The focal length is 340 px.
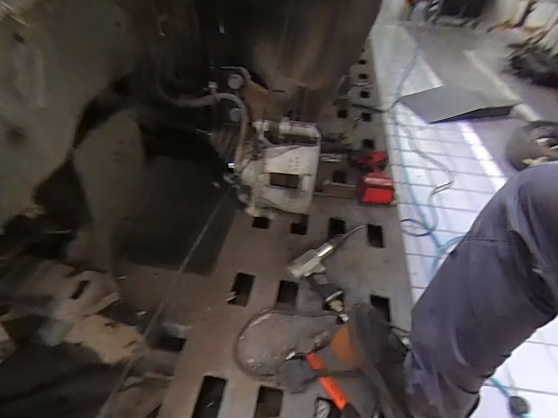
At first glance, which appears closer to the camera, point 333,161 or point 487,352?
point 487,352

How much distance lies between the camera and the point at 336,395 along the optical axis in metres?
0.719

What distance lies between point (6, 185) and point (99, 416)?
1.777 feet

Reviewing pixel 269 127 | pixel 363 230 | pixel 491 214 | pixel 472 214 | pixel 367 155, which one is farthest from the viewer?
pixel 472 214

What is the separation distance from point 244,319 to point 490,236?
0.579 meters

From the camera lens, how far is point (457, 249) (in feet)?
2.047

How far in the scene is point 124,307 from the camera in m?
0.850

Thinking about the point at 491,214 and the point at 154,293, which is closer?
the point at 491,214

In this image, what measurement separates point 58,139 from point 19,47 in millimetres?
102

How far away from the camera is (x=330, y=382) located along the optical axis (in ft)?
2.430

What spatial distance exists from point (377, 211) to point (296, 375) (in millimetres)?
710

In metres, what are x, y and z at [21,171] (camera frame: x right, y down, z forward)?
(-0.262, -0.039, 0.345)

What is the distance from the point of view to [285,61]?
1137mm

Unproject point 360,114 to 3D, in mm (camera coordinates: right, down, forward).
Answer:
(461, -535, 1939)

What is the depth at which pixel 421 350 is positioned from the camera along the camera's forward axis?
2.013 feet

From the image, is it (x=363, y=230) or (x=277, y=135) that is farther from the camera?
(x=363, y=230)

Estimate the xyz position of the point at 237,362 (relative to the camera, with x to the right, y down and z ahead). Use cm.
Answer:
(-9.6, 35.5, 79.1)

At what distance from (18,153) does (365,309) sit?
62.9cm

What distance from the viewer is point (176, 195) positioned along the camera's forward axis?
2.681 feet

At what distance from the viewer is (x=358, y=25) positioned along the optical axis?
0.918 metres

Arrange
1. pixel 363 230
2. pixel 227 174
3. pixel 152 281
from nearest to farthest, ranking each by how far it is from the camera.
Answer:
pixel 227 174, pixel 152 281, pixel 363 230

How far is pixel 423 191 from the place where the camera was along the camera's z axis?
2517 mm

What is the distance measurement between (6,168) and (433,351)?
66.9 cm
